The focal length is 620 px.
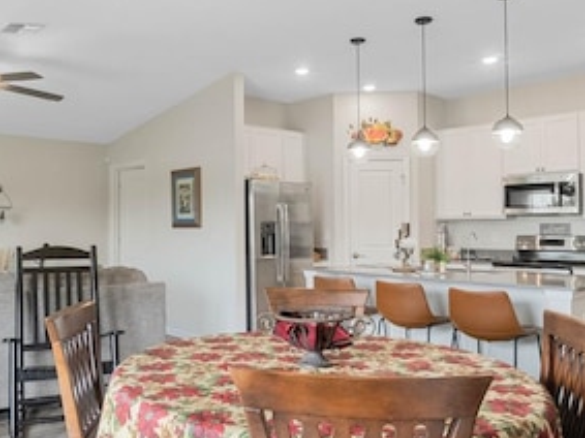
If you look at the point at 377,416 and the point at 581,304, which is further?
the point at 581,304

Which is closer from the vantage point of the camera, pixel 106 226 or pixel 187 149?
pixel 187 149

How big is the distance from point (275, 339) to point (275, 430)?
1169mm

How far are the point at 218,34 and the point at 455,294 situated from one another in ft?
8.89

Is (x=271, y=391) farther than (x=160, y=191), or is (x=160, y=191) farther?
(x=160, y=191)

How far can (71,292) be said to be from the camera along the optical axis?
3.83 metres

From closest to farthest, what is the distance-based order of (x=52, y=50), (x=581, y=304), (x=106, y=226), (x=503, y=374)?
(x=503, y=374) < (x=581, y=304) < (x=52, y=50) < (x=106, y=226)

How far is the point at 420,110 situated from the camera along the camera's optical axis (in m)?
6.95

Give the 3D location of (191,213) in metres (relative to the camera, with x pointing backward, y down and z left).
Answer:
(-6.48, -0.05, 1.10)

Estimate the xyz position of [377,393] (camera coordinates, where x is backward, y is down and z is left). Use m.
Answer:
(-1.16, 0.32, -0.15)

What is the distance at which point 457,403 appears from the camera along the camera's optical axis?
1166 millimetres

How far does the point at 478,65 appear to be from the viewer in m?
5.95

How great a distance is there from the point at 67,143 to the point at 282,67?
3.19 meters

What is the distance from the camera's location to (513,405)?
1.60 m

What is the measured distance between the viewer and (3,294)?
3725 mm

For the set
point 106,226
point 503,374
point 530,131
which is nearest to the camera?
point 503,374

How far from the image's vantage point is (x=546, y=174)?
251 inches

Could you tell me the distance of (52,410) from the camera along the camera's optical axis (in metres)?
3.93

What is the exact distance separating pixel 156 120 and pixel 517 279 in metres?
4.45

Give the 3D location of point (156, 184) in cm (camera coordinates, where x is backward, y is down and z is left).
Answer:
(-700, -39, 159)

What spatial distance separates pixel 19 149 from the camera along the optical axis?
7.08 meters

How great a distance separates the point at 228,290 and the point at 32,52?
2.81 meters

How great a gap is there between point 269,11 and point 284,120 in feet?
9.15
